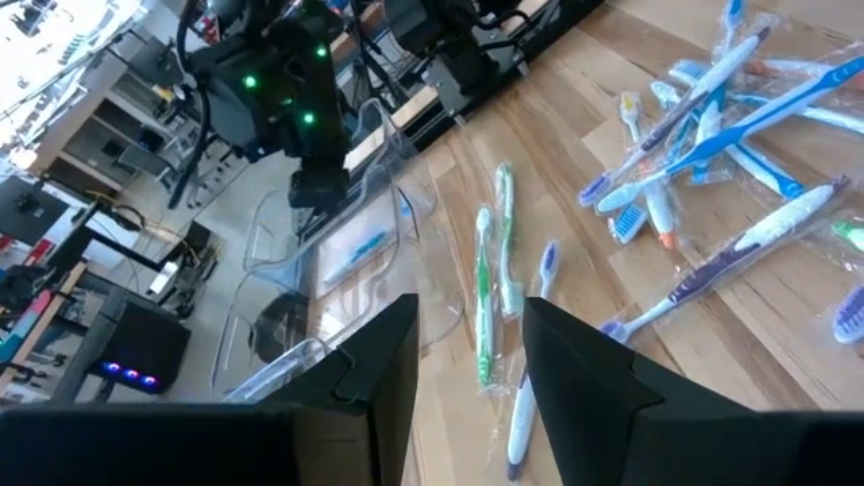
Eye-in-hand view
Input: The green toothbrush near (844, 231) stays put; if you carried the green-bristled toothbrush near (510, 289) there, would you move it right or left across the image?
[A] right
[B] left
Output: A
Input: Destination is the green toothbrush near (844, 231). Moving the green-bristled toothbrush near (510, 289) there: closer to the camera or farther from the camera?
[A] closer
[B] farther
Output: A
